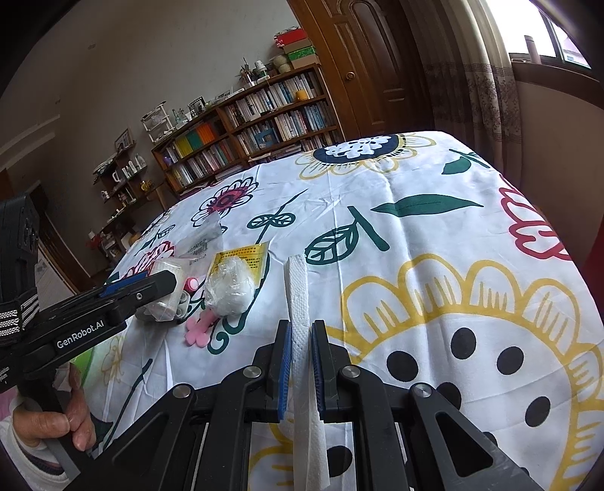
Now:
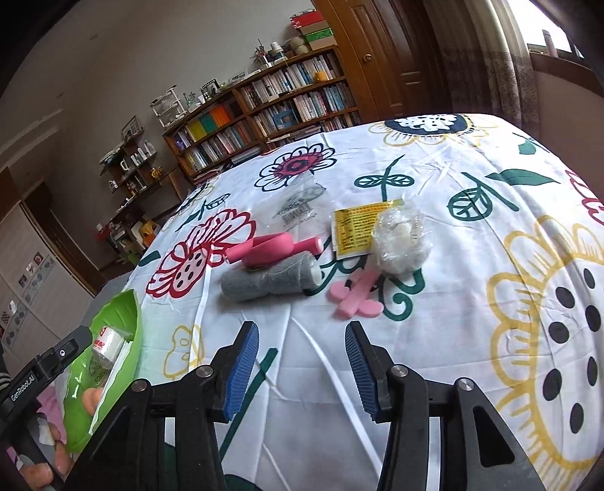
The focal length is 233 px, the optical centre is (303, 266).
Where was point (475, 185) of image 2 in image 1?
[351, 221]
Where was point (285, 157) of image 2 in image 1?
[223, 190]
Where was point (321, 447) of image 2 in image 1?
hidden
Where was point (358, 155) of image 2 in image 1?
[270, 191]
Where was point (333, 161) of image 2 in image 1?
[249, 197]
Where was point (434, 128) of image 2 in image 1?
[357, 154]
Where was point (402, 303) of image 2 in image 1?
[221, 340]
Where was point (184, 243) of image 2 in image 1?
[134, 268]
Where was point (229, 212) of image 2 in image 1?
[166, 244]
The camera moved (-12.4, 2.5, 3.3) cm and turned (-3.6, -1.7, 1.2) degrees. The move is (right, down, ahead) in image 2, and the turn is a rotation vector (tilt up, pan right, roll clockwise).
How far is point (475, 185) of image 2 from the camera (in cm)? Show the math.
In image 1: (351, 221)
Lens distortion: too large to triangulate
Estimated depth ≈ 18.0 cm
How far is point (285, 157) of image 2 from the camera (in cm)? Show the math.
In image 1: (223, 190)
Lens distortion: too large to triangulate
Estimated depth ≈ 40.9 cm
